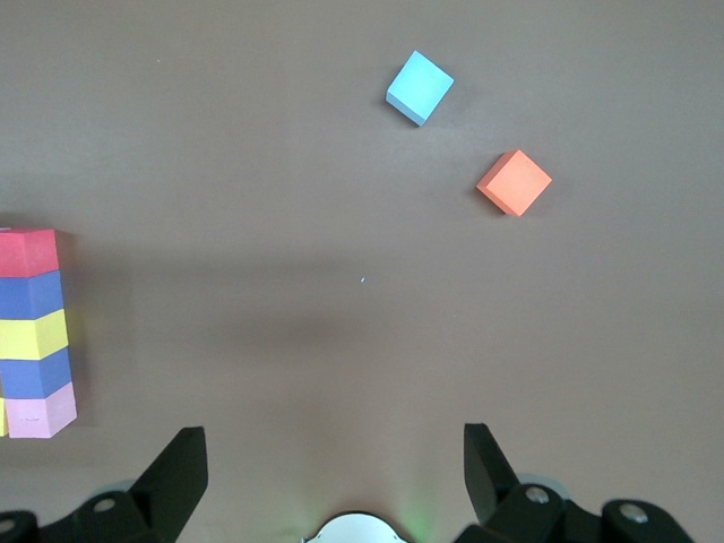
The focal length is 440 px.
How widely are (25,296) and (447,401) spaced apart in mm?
618

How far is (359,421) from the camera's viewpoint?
69.0 cm

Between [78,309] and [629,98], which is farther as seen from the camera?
[78,309]

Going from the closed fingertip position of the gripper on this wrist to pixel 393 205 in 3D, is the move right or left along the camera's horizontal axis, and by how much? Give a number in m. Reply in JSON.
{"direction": "right", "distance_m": 0.051}

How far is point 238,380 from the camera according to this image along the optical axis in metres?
0.682

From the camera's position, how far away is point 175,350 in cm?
67.6

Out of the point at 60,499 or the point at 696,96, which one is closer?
the point at 696,96

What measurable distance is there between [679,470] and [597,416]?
0.536 feet

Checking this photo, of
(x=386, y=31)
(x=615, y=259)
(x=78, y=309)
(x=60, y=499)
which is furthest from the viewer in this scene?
(x=60, y=499)

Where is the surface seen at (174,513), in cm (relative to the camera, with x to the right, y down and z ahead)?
(-5.5, 6.9, 12.5)

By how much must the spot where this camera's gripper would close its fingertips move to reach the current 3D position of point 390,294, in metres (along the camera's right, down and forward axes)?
(0.049, -0.028, 0.484)

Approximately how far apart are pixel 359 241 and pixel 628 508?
0.550 metres

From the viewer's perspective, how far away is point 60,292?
659 millimetres

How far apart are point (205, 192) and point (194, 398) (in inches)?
12.75

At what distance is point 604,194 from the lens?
0.609 metres

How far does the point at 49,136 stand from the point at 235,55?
0.964 ft

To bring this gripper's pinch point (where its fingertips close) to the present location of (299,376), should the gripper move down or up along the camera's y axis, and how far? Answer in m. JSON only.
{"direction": "down", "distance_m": 0.100}

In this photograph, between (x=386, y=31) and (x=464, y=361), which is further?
(x=464, y=361)

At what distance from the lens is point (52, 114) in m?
0.613

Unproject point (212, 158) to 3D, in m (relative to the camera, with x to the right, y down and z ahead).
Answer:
(-0.216, -0.162, 0.618)

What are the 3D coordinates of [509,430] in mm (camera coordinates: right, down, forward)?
(227, 247, 684)

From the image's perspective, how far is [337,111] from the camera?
1.969ft

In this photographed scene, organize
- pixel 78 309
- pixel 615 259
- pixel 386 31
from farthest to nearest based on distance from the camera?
pixel 78 309
pixel 615 259
pixel 386 31

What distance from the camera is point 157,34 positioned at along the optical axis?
0.588 metres

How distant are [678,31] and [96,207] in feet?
2.734

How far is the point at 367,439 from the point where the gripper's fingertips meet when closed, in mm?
570

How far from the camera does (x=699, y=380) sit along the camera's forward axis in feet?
2.157
